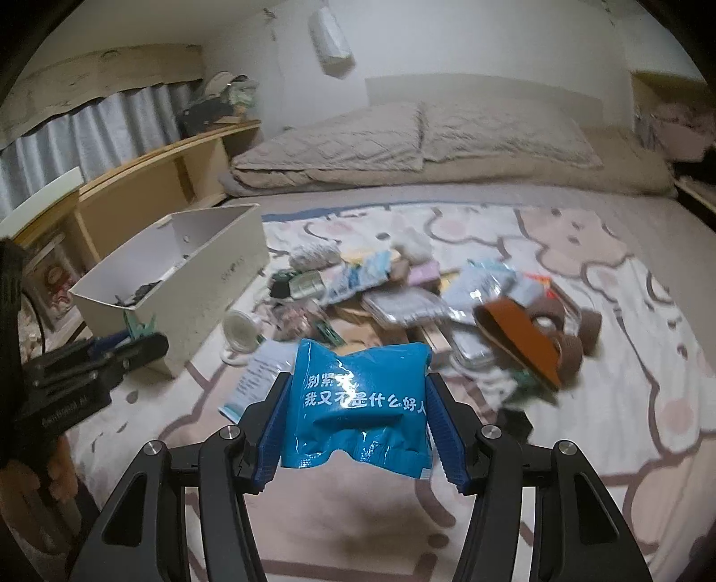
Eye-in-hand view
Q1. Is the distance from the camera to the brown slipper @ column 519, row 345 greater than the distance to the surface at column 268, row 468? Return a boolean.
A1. True

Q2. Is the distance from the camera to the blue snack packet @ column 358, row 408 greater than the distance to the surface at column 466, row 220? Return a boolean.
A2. False

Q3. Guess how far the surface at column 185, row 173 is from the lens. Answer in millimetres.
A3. 972

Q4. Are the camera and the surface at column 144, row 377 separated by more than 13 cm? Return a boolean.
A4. True

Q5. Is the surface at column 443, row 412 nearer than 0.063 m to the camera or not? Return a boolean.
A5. False

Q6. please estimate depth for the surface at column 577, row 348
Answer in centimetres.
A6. 18.7

